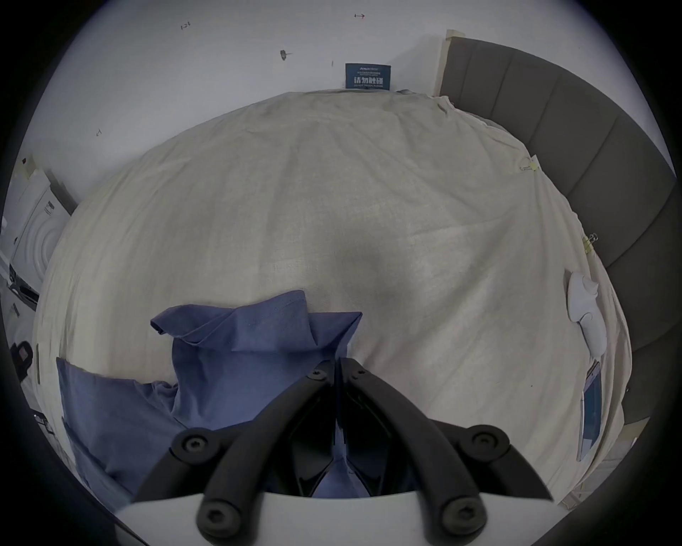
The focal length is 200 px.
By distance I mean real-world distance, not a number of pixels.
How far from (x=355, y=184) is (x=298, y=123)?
0.821ft

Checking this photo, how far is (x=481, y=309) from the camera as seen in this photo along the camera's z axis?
15.4 centimetres

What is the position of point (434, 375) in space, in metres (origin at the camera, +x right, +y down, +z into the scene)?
(0.073, 0.080, 0.135)

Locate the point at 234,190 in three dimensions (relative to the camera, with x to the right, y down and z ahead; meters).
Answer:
(-0.146, -0.113, 0.236)

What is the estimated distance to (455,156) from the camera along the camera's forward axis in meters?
0.26

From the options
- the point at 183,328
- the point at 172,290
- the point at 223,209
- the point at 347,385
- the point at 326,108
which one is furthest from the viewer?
the point at 326,108

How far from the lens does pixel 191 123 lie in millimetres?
536

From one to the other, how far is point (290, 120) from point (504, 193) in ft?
1.43

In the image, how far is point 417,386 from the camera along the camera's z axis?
13.2 centimetres

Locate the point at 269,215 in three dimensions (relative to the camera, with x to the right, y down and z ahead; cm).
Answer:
(-7.9, -6.4, 20.9)

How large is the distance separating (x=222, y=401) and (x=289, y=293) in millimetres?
111

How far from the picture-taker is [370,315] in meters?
0.16

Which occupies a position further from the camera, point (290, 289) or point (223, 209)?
point (223, 209)

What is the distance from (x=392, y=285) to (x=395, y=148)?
22.8 centimetres

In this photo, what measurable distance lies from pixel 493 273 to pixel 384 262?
4.61 inches

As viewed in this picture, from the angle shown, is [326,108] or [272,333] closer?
[272,333]

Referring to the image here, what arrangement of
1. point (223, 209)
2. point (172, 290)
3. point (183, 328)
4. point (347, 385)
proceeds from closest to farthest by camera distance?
point (347, 385)
point (183, 328)
point (172, 290)
point (223, 209)

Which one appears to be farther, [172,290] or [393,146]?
[393,146]

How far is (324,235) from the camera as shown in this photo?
7.60 inches

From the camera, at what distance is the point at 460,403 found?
122 mm

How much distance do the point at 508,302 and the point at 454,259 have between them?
73mm

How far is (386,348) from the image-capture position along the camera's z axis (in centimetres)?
14.6

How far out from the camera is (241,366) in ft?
0.45
